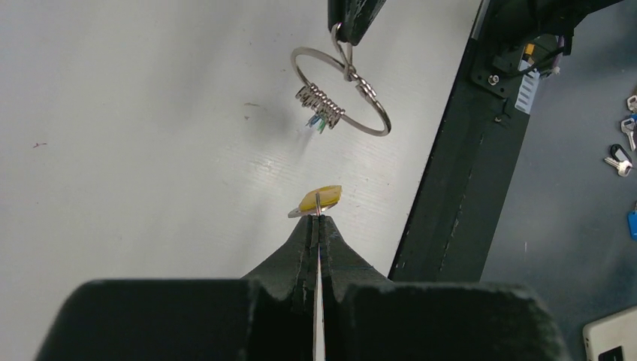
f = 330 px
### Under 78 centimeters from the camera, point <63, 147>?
Yes

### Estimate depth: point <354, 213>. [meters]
~0.40 meters

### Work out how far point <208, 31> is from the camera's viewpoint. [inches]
~14 inches

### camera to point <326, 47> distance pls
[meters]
~0.40 meters

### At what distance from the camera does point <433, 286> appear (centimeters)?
~3 centimeters

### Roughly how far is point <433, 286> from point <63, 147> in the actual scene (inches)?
~16 inches

